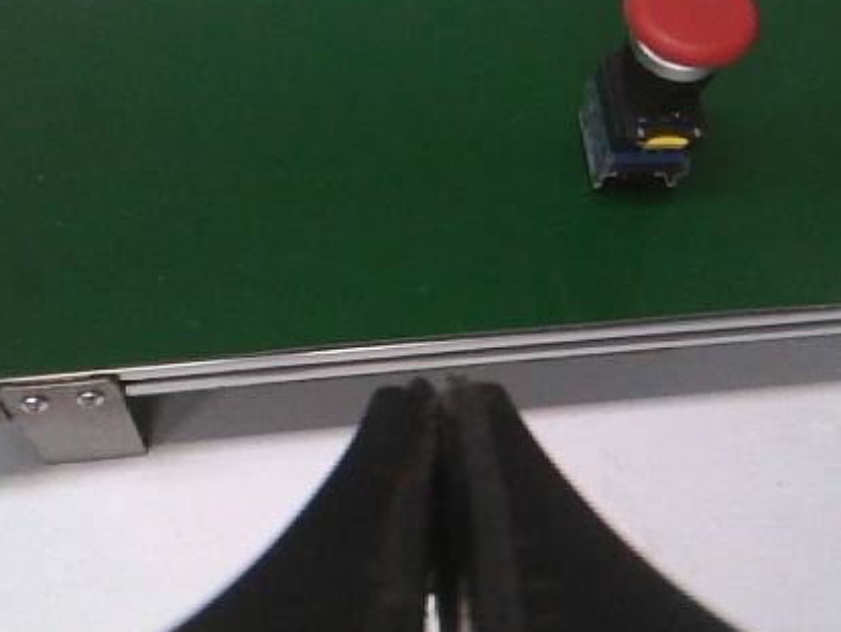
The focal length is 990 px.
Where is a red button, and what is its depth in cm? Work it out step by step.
Location: (689, 13)
Opposite edges: (626, 14), (756, 14)
Span in the image = 756 - 626 = 130 px
Real span ~ 3.6 cm
Depth = focal length * real span / span in the image = 990 * 3.6 / 130 = 27.4 cm
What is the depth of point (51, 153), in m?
0.326
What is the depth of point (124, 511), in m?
0.338
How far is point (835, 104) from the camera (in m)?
0.368
